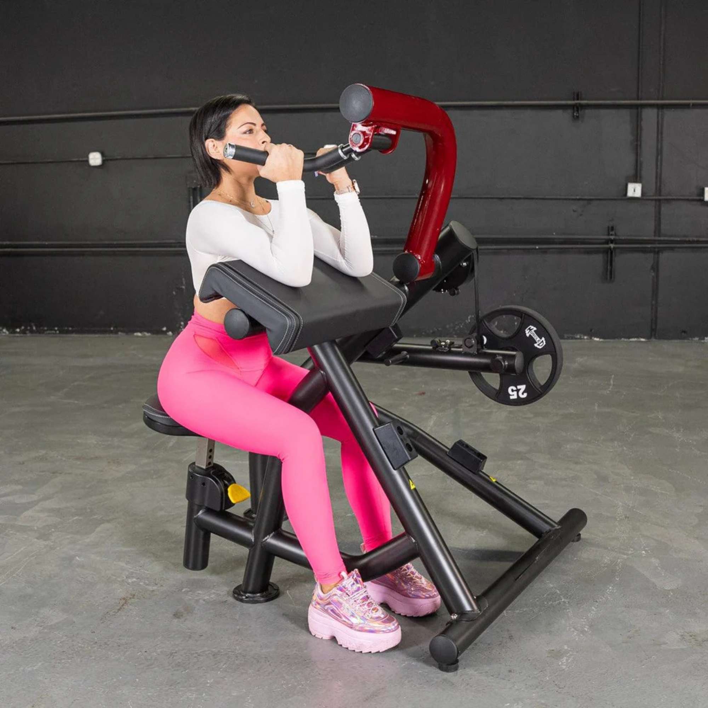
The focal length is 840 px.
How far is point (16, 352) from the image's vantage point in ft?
18.9

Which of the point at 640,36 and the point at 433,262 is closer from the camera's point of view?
the point at 433,262

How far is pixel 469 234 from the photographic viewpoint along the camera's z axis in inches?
90.7

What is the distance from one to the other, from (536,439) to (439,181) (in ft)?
5.43

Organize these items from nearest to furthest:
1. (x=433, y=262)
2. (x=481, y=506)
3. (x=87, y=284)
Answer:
(x=433, y=262)
(x=481, y=506)
(x=87, y=284)

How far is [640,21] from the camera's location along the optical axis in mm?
5535

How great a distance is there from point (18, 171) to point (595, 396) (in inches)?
183

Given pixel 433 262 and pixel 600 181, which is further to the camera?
pixel 600 181

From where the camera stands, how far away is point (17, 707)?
169 cm

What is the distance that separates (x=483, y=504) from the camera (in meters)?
2.80

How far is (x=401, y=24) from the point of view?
18.8 ft

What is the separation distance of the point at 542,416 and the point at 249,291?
2389 millimetres

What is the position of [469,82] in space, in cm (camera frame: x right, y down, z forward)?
(79, -186, 575)

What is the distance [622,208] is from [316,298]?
444 cm

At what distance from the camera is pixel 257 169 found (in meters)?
2.03

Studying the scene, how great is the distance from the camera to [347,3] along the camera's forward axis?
18.9ft

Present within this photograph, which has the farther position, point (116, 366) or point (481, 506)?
point (116, 366)

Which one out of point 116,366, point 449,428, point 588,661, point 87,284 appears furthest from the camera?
point 87,284

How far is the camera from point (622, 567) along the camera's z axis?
2.29 meters

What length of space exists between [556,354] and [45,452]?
7.26 ft

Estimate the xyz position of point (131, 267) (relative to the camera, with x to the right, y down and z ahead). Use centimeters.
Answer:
(-167, -65, 632)

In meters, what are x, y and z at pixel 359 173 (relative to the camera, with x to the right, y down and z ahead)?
(0.04, -1.28, 5.97)

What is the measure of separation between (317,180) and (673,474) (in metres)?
3.73
